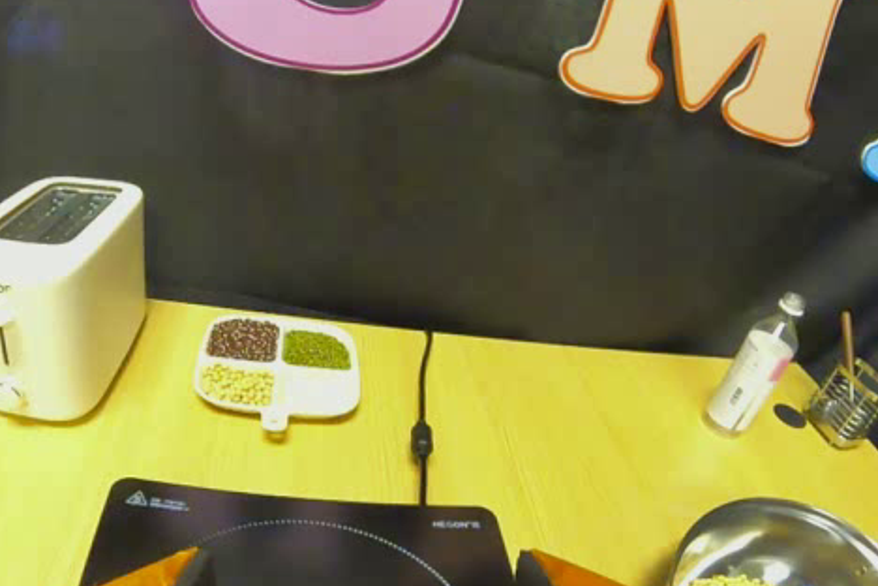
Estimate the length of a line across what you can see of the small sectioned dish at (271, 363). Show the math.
Actual size ≈ 15.5 cm
Edges: (196, 365), (358, 383)
Apparent size = √((358 - 196)² + (383 - 365)²) = 163 px
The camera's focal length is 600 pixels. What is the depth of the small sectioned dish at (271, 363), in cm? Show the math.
Distance = focal length · actual size / apparent size = 600 · 15.5 / 163 = 57.1 cm
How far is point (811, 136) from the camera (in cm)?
53.5
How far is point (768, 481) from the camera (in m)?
0.496
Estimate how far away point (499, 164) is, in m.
0.575
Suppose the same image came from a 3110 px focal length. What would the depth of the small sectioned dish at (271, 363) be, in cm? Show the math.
Distance = focal length · actual size / apparent size = 3110 · 15.5 / 163 = 295.7 cm
